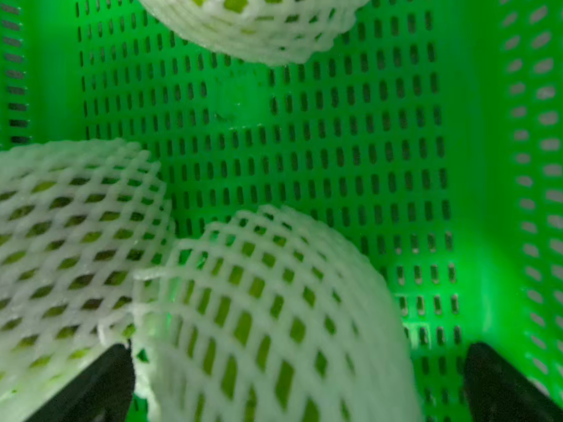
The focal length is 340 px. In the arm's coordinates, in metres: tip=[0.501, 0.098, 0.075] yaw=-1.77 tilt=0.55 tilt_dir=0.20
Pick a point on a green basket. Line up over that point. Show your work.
Green basket: at (515, 135)
Spot straight below the gripper: (291, 362)
Offset right in the image ≈ 0.072 m
Offset up in the image ≈ 0.063 m
Image right, in the arm's axes = (cos(yaw), sin(yaw)) = (cos(-1.77), sin(-1.77)) = (-0.198, -0.980)
Image up, in the arm's axes = (-sin(yaw), cos(yaw)) = (0.980, -0.198)
Move = offset right * image right + offset up * image up = 0.072 * (-0.198, -0.980) + 0.063 * (0.980, -0.198) = (0.047, -0.083) m
Target = tip + move = (0.501, 0.098) + (0.047, -0.083) = (0.548, 0.015) m
Length of the move = sqrt(0.047^2 + (-0.083)^2) = 0.095 m
Already lined up (within 0.02 m)? 0.095 >= 0.02, so no
